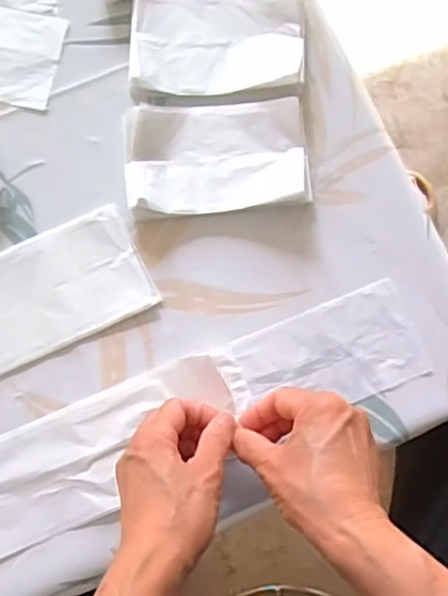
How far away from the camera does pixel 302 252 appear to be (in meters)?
0.49

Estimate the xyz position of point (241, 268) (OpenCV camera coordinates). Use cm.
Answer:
(1.2, -2.1, 48.2)

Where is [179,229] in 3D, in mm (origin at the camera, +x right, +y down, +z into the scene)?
(-33, -49, 483)

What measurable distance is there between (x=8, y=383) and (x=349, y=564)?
264mm

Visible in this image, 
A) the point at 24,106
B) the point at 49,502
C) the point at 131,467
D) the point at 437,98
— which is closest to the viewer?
the point at 131,467

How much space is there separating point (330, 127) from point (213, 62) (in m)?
0.10

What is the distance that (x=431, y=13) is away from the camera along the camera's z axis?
1045 millimetres

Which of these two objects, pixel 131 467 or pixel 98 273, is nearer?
pixel 131 467

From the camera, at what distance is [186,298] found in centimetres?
47.7

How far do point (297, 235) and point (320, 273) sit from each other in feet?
0.11

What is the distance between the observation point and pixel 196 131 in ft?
1.61

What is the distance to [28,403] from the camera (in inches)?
18.15

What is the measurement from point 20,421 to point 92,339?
3.03 inches

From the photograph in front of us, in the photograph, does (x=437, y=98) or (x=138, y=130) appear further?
(x=437, y=98)

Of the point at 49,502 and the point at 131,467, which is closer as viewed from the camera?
the point at 131,467

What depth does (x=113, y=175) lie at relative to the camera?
0.49 meters

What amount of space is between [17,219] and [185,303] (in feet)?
0.45

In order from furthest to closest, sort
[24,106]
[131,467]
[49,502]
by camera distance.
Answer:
1. [24,106]
2. [49,502]
3. [131,467]

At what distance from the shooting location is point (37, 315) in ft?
1.53

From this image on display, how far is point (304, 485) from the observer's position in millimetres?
359

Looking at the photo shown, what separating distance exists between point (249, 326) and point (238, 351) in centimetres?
1.9

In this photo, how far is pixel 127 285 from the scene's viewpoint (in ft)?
1.55

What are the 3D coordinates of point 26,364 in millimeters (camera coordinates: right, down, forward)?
(-140, 47, 459)
